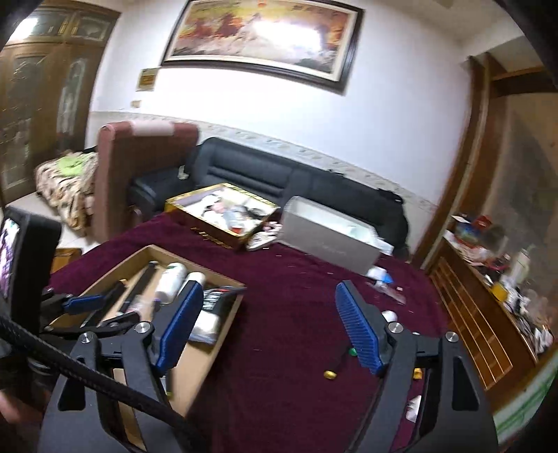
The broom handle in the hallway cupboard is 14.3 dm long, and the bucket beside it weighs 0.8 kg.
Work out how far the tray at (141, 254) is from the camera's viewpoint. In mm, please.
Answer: About 345 mm from the camera.
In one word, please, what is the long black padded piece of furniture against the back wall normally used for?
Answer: Sitting
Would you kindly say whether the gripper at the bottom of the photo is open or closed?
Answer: It is open
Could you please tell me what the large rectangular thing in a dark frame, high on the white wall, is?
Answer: A framed picture
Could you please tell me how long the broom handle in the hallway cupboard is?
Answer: The broom handle is 14.3 dm long.
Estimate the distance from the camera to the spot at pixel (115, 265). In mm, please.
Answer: Maybe 322 mm.
